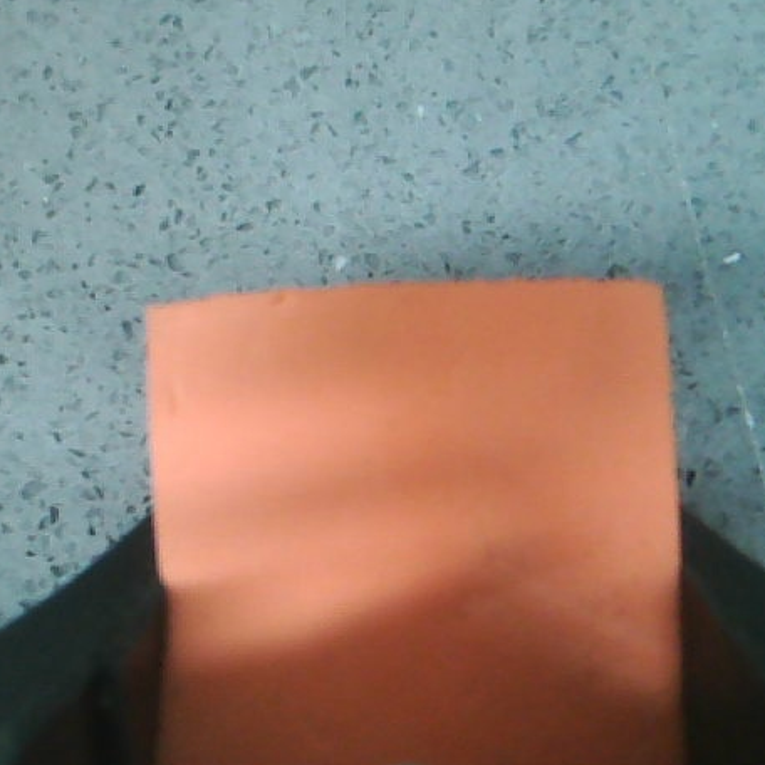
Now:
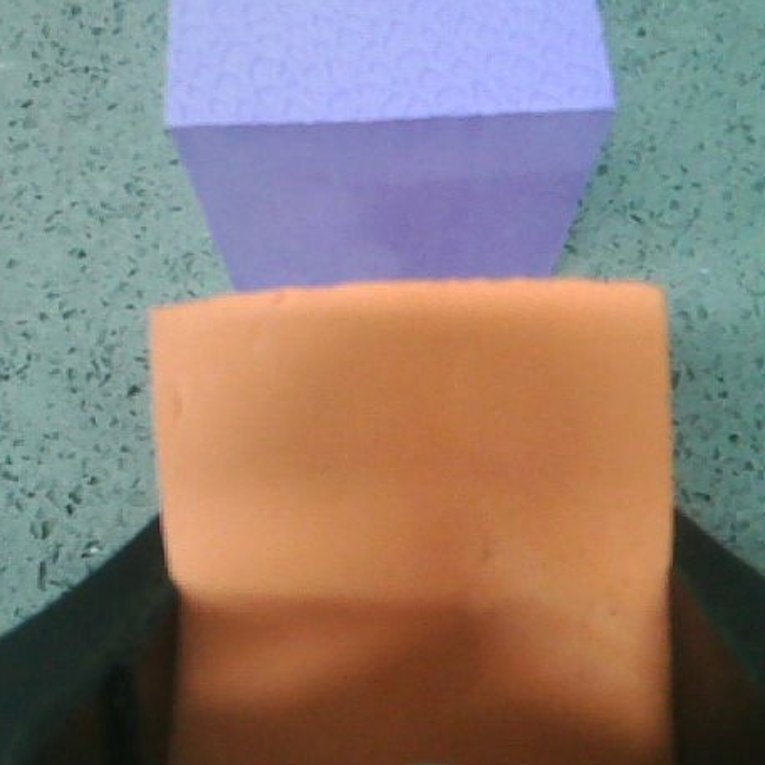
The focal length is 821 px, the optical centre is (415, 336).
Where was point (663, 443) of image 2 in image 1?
moved
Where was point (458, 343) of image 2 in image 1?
moved
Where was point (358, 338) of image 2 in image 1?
moved
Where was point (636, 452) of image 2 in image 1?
moved
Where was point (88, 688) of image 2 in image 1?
on the gripper
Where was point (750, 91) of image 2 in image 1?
out of view
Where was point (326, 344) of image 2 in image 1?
moved
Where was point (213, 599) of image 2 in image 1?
moved
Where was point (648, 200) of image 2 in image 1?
out of view
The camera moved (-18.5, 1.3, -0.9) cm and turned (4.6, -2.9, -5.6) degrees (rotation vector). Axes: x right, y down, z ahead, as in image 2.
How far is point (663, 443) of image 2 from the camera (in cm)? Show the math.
Match in image 1: it moved, so can't triangulate
Depth by eye ≈ 8.8 cm
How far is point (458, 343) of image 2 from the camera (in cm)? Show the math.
Match in image 1: it moved, so can't triangulate
Depth by eye ≈ 8.5 cm
